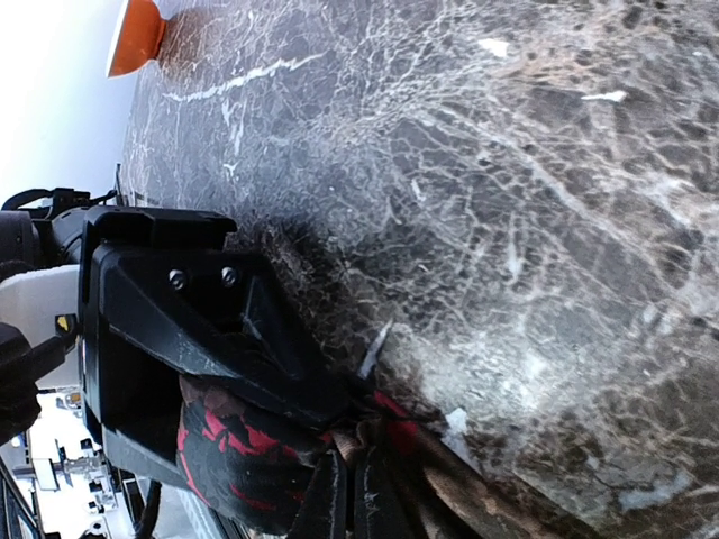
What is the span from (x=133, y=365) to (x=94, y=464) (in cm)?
328.5

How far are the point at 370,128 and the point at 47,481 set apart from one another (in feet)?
11.80

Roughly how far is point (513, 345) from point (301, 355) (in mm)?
61

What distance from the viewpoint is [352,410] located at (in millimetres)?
99

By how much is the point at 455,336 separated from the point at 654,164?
5.7cm

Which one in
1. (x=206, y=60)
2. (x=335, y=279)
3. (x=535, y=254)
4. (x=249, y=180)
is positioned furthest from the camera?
(x=206, y=60)

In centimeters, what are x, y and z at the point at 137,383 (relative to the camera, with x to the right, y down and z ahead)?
(-7.7, 4.1, 12.2)

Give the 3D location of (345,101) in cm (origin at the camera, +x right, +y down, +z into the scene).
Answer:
(-0.1, -5.3, 11.4)

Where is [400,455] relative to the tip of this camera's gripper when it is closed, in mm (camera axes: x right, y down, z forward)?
(14, -1, 3)

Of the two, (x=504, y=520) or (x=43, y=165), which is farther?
(x=43, y=165)

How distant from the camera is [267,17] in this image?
157mm

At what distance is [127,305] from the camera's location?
98mm

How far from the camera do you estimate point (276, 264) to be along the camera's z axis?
0.15 metres

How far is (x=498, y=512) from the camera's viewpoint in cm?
7.4

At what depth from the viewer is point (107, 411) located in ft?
0.37

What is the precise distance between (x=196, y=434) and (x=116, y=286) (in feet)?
0.16

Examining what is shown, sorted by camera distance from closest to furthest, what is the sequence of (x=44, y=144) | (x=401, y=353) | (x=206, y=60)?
(x=401, y=353) < (x=206, y=60) < (x=44, y=144)

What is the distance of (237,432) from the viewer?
8.8 centimetres

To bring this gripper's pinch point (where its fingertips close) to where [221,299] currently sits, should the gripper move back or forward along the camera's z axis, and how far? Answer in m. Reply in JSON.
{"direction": "forward", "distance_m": 0.032}

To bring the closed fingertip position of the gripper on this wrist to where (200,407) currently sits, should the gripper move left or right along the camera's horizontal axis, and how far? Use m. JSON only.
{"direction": "left", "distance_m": 0.040}

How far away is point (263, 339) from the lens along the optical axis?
12.1 cm

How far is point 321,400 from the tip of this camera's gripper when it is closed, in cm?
2.0

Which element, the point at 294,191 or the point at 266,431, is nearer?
the point at 266,431

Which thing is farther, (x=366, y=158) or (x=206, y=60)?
(x=206, y=60)

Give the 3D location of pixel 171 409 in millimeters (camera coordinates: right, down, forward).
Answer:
(-68, 53, 130)

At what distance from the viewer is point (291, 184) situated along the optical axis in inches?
5.44
